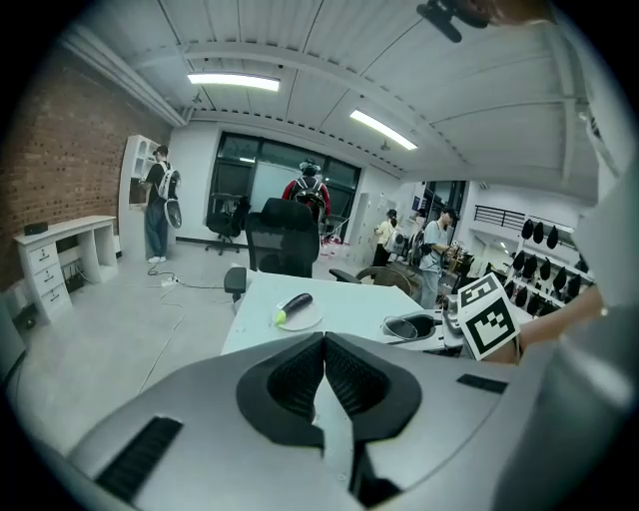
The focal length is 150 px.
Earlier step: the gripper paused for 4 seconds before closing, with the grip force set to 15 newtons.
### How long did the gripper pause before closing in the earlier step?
4 seconds

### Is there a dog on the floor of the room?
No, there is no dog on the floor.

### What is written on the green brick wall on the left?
The brick wall is reddish-brown, and no writing is visible on it.

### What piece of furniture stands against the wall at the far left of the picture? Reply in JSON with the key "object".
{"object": "white desk with drawers"}

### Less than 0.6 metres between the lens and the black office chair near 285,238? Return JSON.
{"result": false}

